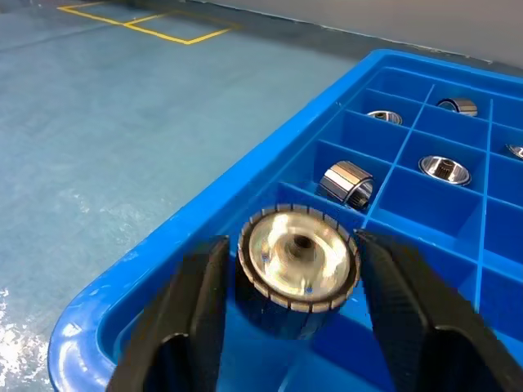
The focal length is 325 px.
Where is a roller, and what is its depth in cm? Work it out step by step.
Pixel: (298, 264)
Edge pixels: (295, 338), (300, 205)
Size in the image = √((300 - 295)² + (338 - 205)²) = 133 px
Real size ≈ 4.3 cm
Distance from the camera = focal length · real size / size in the image = 325 · 4.3 / 133 = 10.5 cm
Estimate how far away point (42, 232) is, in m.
0.19
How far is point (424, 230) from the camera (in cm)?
19.4
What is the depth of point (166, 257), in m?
0.11
